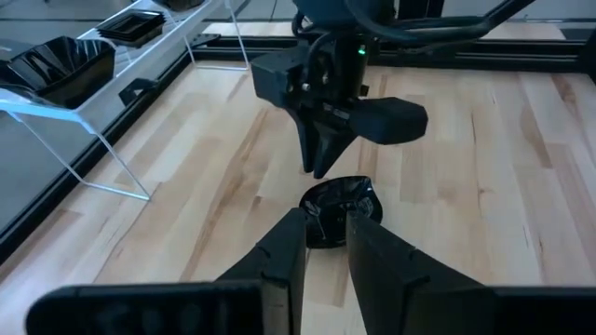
the black bowl-like dish near <345, 194> depth value = 30.6 cm
the black bowl-like dish near <345, 194> offset from gripper (L/R) = right: 3.4 cm
